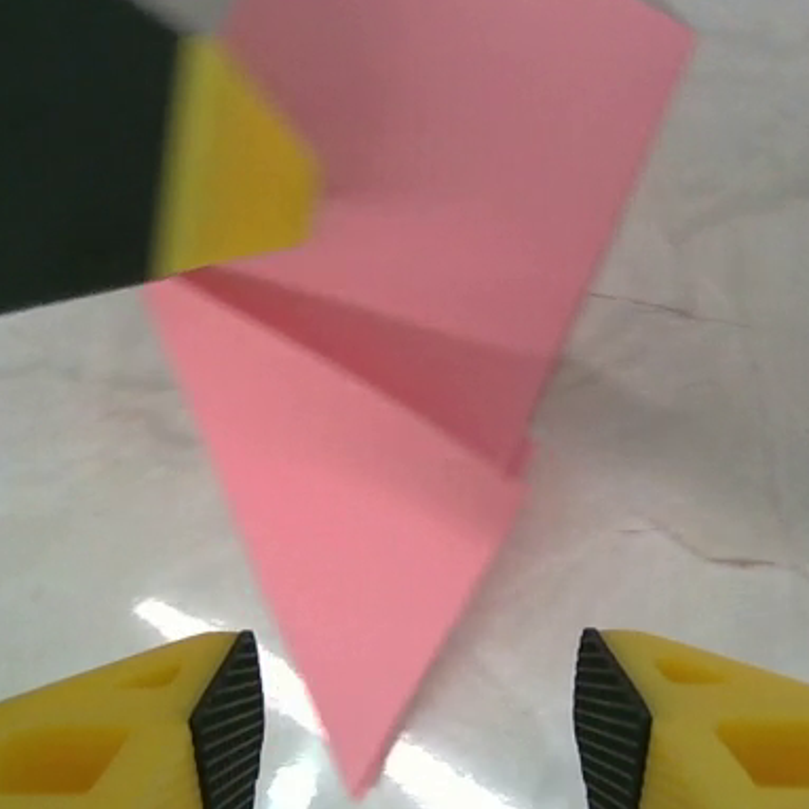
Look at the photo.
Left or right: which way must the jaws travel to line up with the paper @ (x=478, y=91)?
right
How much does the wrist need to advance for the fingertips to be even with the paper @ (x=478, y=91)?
approx. 0.141 metres
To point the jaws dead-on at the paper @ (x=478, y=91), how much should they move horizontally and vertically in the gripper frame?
right: 0.016 metres, up: 0.042 metres
